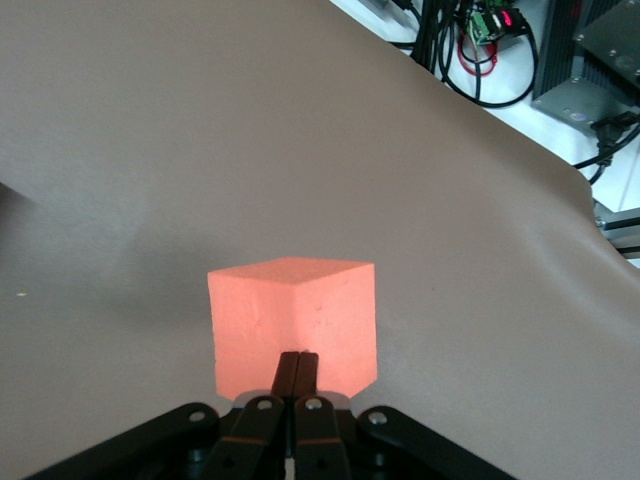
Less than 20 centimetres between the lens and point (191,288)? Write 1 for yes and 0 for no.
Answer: 0
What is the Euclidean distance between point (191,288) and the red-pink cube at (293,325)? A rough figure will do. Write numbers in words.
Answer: Sixteen centimetres.
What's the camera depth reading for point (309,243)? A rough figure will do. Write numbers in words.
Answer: Thirty-three centimetres.
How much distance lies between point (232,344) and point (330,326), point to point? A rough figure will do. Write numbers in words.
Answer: Five centimetres.
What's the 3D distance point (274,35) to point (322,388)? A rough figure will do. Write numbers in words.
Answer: Thirty-one centimetres.
